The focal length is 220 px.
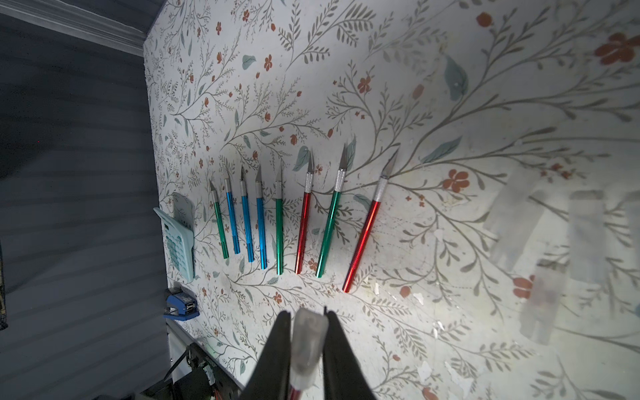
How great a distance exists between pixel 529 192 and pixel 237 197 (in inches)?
12.87

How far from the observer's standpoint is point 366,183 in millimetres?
206

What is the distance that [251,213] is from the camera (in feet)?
1.09

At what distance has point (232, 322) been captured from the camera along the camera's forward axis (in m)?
0.40

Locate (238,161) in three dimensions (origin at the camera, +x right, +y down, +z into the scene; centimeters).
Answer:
(-10.7, -4.9, 34.0)

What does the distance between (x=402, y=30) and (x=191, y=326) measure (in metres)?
0.65

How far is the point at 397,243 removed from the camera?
0.19 meters

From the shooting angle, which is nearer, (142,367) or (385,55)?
(385,55)

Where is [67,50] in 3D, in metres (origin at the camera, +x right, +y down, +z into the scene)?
(-0.577, -0.324, 0.533)

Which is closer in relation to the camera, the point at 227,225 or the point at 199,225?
the point at 227,225

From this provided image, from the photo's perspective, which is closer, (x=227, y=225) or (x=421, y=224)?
(x=421, y=224)

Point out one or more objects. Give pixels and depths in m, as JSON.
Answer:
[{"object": "tabletop", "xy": [432, 87], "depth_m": 0.164}]

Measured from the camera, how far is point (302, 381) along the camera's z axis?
81 mm

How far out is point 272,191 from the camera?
0.29m

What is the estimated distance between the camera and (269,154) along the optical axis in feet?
0.96

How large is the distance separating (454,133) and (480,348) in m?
0.14

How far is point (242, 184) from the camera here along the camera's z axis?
330mm

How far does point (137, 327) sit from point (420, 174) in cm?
81.2
